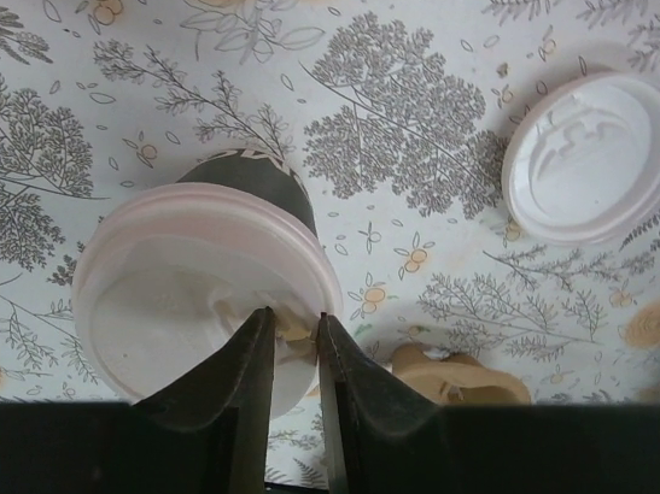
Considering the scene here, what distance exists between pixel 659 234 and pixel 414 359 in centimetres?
17.3

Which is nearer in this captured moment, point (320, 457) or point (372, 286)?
point (372, 286)

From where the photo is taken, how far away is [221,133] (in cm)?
23.4

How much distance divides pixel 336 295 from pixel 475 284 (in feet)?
0.582

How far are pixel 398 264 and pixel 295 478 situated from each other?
213 mm

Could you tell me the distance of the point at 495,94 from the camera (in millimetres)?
248

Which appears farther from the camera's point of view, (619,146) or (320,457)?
(320,457)

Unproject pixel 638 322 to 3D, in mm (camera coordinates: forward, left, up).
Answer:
(347, -220, -54)

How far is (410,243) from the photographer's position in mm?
284

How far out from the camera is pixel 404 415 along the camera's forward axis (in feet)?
0.233

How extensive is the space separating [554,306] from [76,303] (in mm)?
295

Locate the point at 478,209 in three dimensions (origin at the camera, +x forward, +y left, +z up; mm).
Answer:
(279, -85, 22)

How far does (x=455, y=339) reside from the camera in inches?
12.90

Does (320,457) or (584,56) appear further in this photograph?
(320,457)

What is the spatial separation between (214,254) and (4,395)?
260mm

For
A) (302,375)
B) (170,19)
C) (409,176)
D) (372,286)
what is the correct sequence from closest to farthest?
1. (302,375)
2. (170,19)
3. (409,176)
4. (372,286)

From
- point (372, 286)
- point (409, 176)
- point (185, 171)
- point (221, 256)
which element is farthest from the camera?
point (372, 286)

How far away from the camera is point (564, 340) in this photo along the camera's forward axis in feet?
1.129

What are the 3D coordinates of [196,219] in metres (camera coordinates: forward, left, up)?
(0.135, 0.039, 0.008)

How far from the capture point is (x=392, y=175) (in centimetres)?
26.0

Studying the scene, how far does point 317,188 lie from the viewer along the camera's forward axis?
10.14 inches

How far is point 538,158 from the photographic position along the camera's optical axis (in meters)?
0.255

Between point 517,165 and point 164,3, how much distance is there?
18.6cm
